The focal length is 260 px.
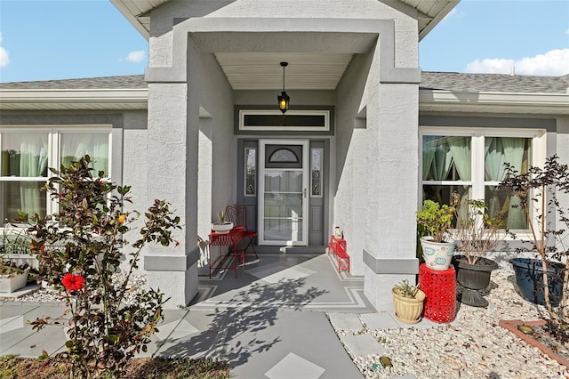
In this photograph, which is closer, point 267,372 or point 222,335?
point 267,372

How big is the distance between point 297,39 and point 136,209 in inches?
140

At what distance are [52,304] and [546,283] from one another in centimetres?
555

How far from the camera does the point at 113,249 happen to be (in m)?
1.68

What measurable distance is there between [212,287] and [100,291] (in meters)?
1.95

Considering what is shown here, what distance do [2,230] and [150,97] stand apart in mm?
3804

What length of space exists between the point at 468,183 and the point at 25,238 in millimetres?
7173

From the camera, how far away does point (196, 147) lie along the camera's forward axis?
331 centimetres

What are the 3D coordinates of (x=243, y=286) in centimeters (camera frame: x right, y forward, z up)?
(-59, 365, -137)

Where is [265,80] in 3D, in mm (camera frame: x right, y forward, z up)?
(-374, 5039, 2129)

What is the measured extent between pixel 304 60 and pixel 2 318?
5.10 metres

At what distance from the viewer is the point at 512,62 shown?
6.55m

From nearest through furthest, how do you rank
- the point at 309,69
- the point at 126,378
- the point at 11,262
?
the point at 11,262 < the point at 126,378 < the point at 309,69

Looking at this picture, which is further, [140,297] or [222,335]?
[222,335]

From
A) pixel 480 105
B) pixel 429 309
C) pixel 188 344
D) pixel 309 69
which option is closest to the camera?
pixel 188 344

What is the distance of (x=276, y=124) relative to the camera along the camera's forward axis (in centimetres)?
552

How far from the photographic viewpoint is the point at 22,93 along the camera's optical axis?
3.76 meters

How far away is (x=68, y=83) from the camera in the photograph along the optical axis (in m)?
5.11

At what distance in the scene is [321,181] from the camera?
18.7ft

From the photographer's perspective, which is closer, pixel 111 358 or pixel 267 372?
pixel 111 358

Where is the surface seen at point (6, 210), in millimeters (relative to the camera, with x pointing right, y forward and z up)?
(-4783, 4438, -360)

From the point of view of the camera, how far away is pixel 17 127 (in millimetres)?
4309

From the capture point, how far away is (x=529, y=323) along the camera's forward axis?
2709 millimetres
